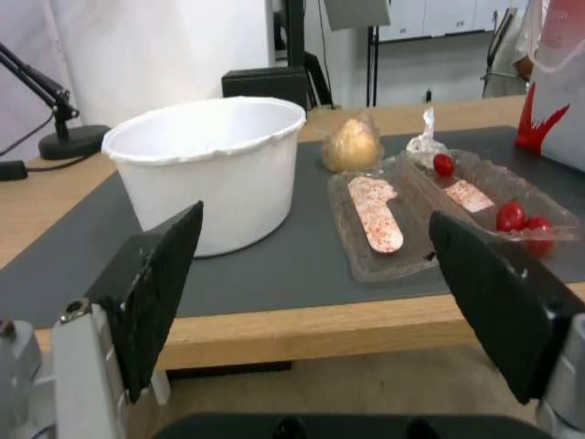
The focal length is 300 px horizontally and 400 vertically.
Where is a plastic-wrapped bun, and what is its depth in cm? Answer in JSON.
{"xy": [354, 148], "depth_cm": 44.4}
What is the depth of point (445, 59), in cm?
295.6
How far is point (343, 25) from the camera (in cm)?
196.6
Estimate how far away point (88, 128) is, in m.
0.693
